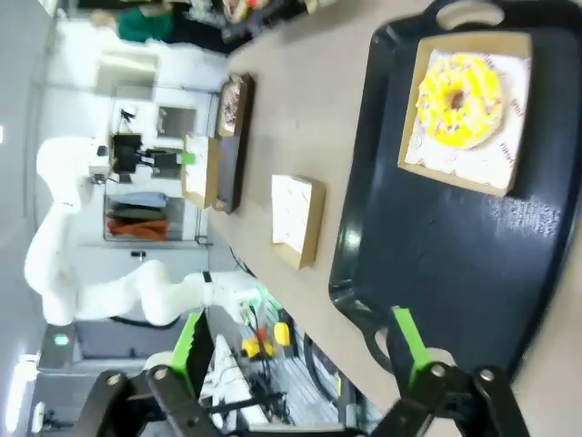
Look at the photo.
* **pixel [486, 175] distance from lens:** 26 centimetres
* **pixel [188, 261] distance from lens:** 437 centimetres
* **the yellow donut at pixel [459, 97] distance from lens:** 26 centimetres
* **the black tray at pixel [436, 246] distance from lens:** 32 centimetres
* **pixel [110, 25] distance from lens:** 218 centimetres
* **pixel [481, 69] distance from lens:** 23 centimetres
